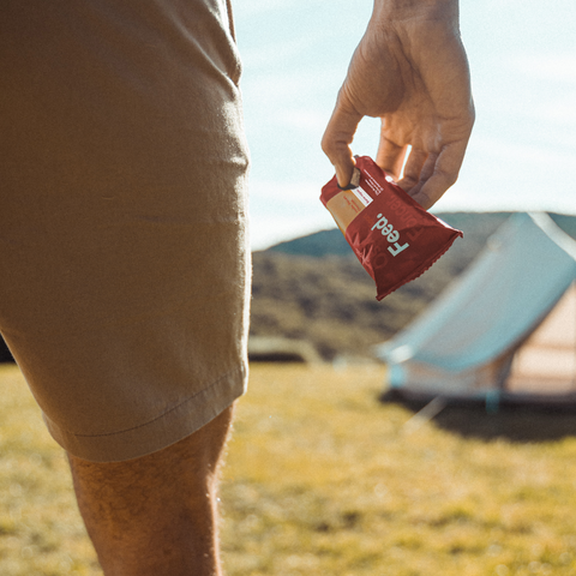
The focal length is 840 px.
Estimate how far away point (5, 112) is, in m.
0.495
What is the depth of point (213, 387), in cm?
55.0
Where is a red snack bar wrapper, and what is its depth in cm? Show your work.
Position in the image: (387, 227)
Endpoints: (335, 177), (426, 269)
Apparent size = √((426 - 335)² + (269 - 177)²) = 129 px
Actual size ≈ 9.5 cm
Distance from the camera = focal length · actual size / apparent size = 840 · 9.5 / 129 = 61.9 cm
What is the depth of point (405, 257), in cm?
60.3
